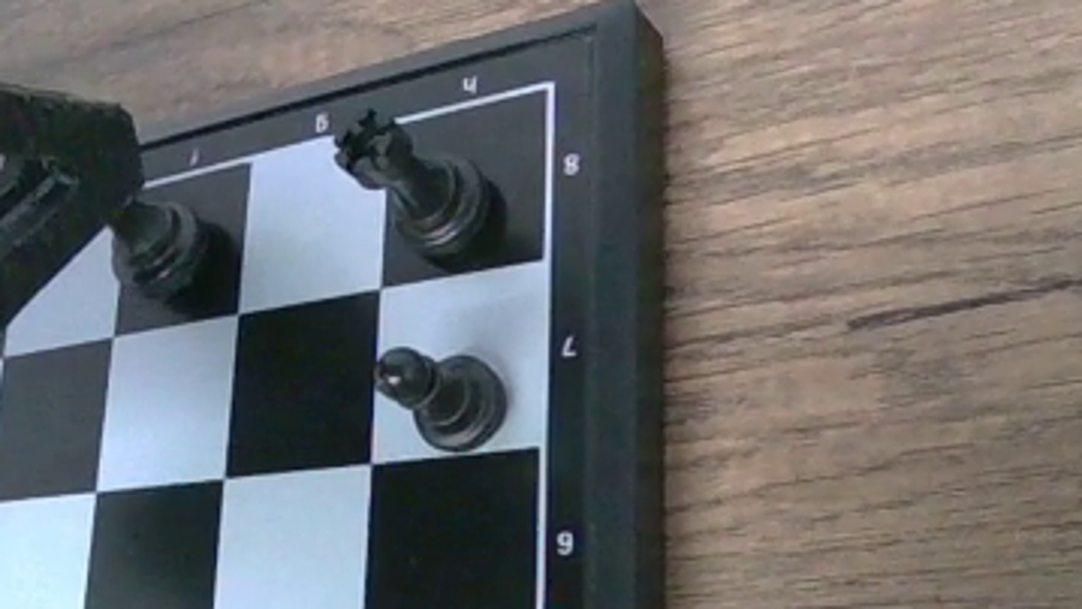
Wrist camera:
Judging from the image, how far is the black pawn at 459,399 from the board at 170,586 in mm?
Looks like 70 mm.

How wide must the gripper open to fit around the black pawn at 459,399 in mm?
That'd be about 20 mm.

As seen in the photo, which lies farther from the camera: the board at 170,586 or the black pawn at 459,399?
The board is more distant.

